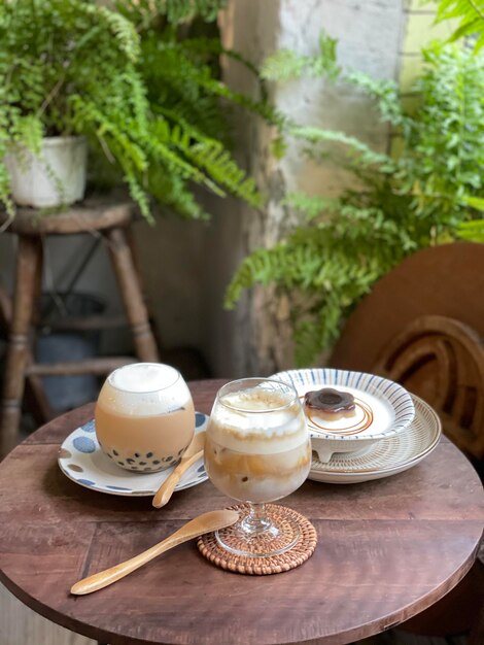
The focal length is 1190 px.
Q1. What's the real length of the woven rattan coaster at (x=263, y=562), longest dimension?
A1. 0.096 m

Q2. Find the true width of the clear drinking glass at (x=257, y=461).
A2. 0.084 m

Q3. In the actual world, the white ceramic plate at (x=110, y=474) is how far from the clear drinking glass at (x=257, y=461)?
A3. 0.177 m

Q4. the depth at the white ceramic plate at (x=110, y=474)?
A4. 1.073 m

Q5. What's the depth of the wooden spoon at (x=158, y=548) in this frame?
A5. 0.977 m

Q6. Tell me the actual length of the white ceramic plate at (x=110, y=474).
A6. 0.136 m

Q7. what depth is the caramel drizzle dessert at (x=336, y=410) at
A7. 1.106 m

